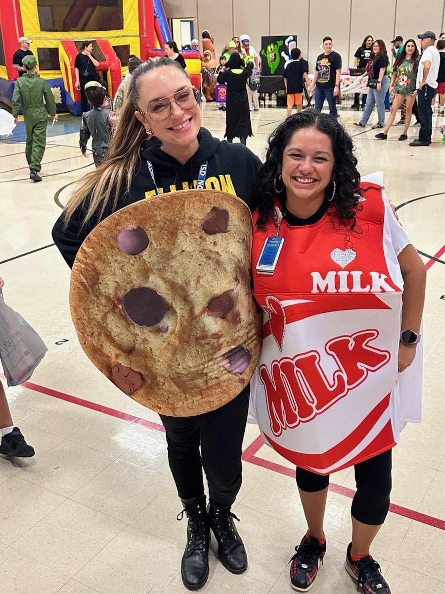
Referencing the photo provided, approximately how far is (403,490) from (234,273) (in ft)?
4.14

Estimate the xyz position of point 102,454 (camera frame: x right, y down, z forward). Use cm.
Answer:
(-54, 71, 255)

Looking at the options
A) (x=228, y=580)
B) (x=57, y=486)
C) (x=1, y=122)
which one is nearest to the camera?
(x=228, y=580)

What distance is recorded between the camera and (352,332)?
61.7 inches

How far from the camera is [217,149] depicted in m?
1.72

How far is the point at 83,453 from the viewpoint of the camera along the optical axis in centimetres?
256

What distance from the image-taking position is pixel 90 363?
336 centimetres

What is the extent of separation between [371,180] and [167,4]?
21.2 m

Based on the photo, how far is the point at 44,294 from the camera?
4.25 meters

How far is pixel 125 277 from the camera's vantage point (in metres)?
1.59

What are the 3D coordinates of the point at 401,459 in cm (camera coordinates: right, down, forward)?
(77, 70, 245)

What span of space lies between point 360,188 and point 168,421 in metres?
0.91

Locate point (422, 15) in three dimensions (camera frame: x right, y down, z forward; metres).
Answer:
(5.83, -8.21, 16.55)

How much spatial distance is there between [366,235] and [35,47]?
14.3 metres

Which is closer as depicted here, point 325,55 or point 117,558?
point 117,558

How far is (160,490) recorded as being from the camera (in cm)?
232

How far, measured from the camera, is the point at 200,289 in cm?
160

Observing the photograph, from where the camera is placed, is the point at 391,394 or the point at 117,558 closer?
the point at 391,394

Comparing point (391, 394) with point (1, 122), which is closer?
point (391, 394)

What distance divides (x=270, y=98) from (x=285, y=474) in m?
15.9

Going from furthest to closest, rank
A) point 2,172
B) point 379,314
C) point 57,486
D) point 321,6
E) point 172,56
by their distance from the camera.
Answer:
point 321,6 → point 172,56 → point 2,172 → point 57,486 → point 379,314

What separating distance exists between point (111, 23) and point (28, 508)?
47.7ft

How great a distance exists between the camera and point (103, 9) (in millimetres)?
14203
